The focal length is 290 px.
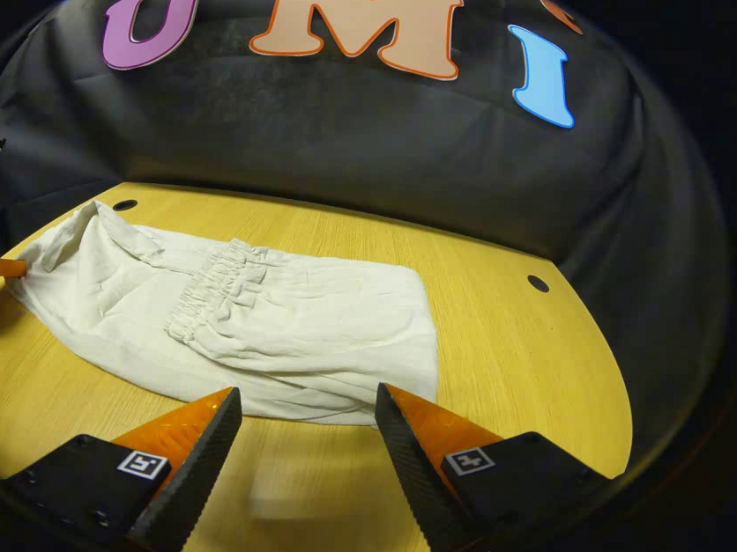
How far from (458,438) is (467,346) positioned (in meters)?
0.24

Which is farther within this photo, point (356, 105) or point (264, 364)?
point (356, 105)

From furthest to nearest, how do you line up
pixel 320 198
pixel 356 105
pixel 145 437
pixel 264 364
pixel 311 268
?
pixel 320 198, pixel 356 105, pixel 311 268, pixel 264 364, pixel 145 437

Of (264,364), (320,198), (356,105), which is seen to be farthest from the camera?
(320,198)

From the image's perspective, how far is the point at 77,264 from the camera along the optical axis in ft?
0.69

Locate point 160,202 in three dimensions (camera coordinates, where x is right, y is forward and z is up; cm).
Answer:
(-40.9, 43.7, 17.3)

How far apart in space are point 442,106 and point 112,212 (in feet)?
1.85

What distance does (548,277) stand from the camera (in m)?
0.55

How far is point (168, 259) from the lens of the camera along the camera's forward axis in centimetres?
28.5

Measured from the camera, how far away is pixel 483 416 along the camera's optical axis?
239 mm

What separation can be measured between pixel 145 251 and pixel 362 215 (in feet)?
1.35

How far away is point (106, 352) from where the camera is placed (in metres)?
0.16

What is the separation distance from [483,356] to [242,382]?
26.7cm

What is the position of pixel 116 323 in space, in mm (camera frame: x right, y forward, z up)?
(-237, 187, -54)

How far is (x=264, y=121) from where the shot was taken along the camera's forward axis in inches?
16.07

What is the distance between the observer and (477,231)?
1.924ft

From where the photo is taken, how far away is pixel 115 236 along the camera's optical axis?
25.7 cm

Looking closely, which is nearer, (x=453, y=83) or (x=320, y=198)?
(x=453, y=83)

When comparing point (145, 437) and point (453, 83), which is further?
point (453, 83)

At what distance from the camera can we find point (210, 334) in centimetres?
20.0

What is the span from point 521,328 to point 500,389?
14.0 centimetres

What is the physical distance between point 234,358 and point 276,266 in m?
0.14

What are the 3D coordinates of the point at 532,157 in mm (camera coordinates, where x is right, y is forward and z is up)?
(343, 451, 260)
